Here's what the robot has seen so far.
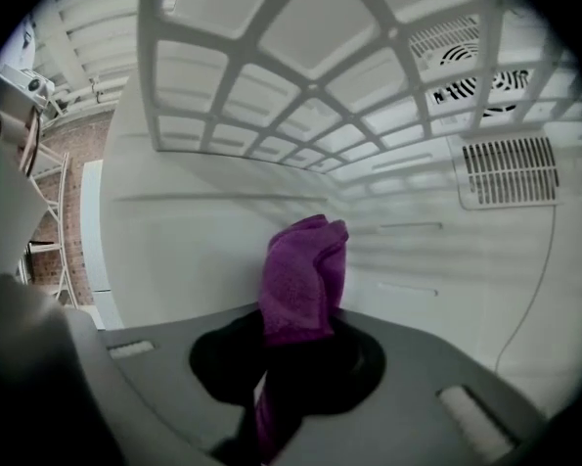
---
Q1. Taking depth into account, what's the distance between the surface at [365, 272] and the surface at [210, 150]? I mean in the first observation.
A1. 17.6 centimeters

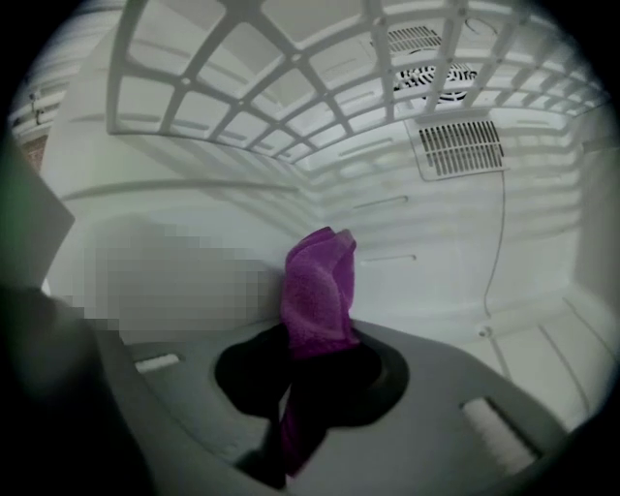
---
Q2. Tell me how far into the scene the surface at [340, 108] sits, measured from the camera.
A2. 7.2 centimeters

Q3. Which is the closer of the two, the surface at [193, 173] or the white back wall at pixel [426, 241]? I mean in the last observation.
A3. The surface at [193, 173]

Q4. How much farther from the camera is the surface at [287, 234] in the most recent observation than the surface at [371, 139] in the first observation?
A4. 4.3 centimeters

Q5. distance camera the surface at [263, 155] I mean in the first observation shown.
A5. 9.9 centimeters

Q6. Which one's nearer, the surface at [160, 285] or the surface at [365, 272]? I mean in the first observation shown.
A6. The surface at [160, 285]

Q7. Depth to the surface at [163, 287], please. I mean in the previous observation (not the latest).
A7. 6.6 centimeters

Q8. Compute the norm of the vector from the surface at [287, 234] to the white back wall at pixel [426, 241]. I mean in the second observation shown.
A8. 13.3 centimeters

